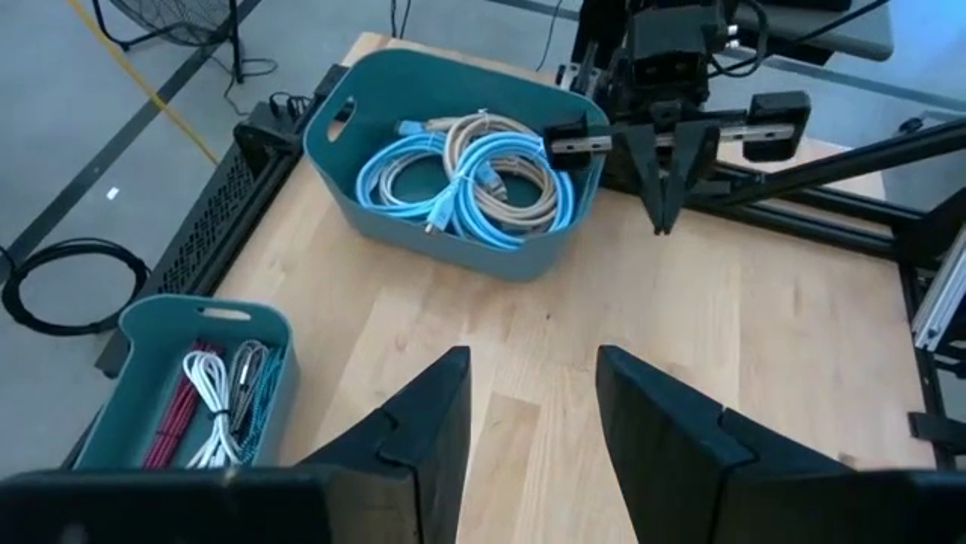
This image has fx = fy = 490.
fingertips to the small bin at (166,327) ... 42.8 centimeters
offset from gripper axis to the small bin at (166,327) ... left: 29.1 centimeters; down: 13.0 centimeters
